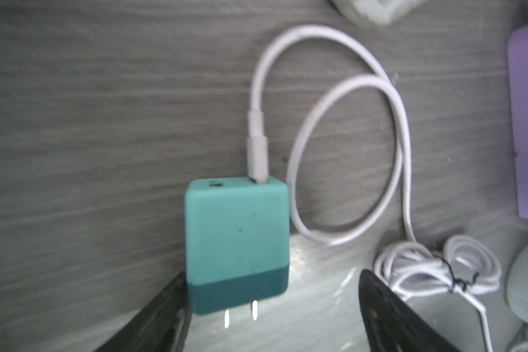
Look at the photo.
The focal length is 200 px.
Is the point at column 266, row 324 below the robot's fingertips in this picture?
Yes
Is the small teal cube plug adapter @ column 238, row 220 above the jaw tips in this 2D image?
Yes
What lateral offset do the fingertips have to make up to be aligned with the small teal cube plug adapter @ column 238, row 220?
Left 12 millimeters
